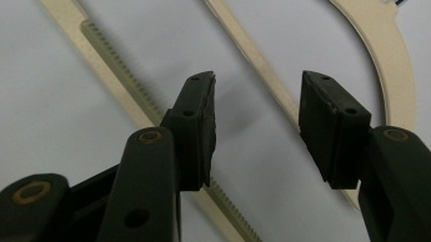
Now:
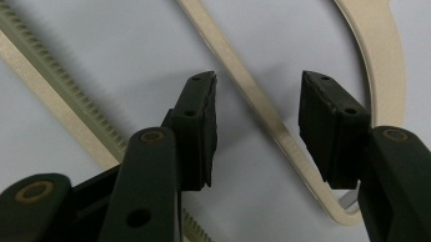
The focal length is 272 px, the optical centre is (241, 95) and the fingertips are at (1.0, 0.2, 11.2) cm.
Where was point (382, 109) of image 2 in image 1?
[396, 110]
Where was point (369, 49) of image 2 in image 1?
[378, 56]
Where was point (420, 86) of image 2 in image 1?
[429, 90]
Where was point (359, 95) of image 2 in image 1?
[373, 98]
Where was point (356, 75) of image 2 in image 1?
[370, 80]
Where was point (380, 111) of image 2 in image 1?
[393, 112]
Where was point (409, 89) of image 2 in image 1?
[419, 92]
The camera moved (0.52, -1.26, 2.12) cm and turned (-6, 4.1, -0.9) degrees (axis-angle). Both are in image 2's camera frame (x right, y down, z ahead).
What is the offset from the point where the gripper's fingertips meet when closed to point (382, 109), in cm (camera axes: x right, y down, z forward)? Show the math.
Match in image 1: (396, 110)
Lens distortion: small
Corrected for the turn = (396, 110) rotated by (6, -4.1, 0.9) degrees = (371, 84)
Parallax in y = 84 − 109 = -25 px
Pixels from centre = 84 − 95 = -11 px
Depth = (focal length × move down − pixels from centre × move ahead) ÷ parallax = (272 × (-1.26) − (-11) × 2.12) ÷ (-25) = (-342.72 − (-23.32)) ÷ (-25) = -319.4 ÷ (-25) = 12.8 cm
Right of the camera = (x − centre x) × depth ÷ focal length = (382 − 241) × 12.8 ÷ 272 = 6.6 cm
Down from the camera = (y − centre y) × depth ÷ focal length = (109 − 95) × 12.8 ÷ 272 = 0.7 cm
From the fingertips = (right, down, depth) − fingertips = (6.6, 0.7, 12.8) − (1.0, 0.2, 11.2) = (5.6, 0.5, 1.6) cm
Would the fingertips close on that exact spot? no
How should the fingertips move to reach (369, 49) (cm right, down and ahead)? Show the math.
Match in image 1: (378, 56)
Lens distortion: small
Corrected for the turn = (378, 56) rotated by (6, -4.1, 0.9) degrees = (358, 30)
Parallax in y = 30 − 49 = -19 px
Pixels from centre = 30 − 95 = -65 px
Depth = (focal length × move down − pixels from centre × move ahead) ÷ parallax = (272 × (-1.26) − (-65) × 2.12) ÷ (-19) = (-342.72 − (-137.8)) ÷ (-19) = -204.92 ÷ (-19) = 10.8 cm
Right of the camera = (x − centre x) × depth ÷ focal length = (369 − 241) × 10.8 ÷ 272 = 5.1 cm
Down from the camera = (y − centre y) × depth ÷ focal length = (49 − 95) × 10.8 ÷ 272 = -1.8 cm
From the fingertips = (right, down, depth) − fingertips = (5.1, -1.8, 10.8) − (1.0, 0.2, 11.2) = (4.1, -2.0, -0.4) cm
Would the fingertips close on that exact spot? no
